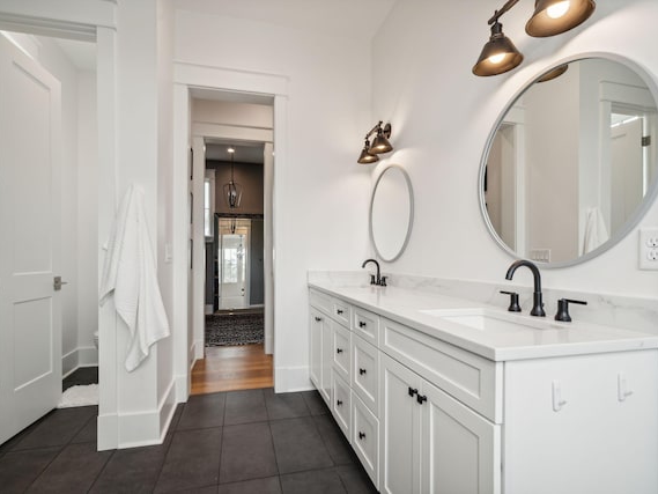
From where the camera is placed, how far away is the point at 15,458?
1.89 m

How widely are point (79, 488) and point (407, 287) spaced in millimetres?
2138

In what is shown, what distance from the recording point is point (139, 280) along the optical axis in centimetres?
196

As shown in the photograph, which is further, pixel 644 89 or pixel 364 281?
pixel 364 281

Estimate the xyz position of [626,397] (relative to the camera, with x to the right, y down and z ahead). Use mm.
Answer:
(851, 430, 960)

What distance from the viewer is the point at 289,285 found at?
2.90m

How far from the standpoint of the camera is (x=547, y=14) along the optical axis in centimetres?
116

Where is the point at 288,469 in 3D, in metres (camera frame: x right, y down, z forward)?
(-0.22, 1.18, 1.79)

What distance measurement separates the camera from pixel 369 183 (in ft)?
10.3

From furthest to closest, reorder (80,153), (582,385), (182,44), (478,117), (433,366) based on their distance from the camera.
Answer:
(80,153)
(182,44)
(478,117)
(433,366)
(582,385)

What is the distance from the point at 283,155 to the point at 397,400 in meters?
2.19

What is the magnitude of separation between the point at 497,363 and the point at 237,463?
163 cm

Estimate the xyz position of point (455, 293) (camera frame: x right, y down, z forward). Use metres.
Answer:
(0.72, 0.26, 1.91)

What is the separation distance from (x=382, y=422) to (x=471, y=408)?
641mm

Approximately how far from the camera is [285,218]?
2905 mm

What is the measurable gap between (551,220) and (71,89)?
14.1ft

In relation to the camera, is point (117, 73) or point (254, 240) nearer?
point (117, 73)

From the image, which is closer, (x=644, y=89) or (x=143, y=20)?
(x=644, y=89)

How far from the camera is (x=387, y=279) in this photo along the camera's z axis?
272 centimetres

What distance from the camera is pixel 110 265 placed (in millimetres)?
1933

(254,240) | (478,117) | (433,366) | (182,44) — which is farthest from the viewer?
(254,240)

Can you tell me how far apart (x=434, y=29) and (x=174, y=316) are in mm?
2761

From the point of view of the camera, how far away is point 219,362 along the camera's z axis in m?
3.63
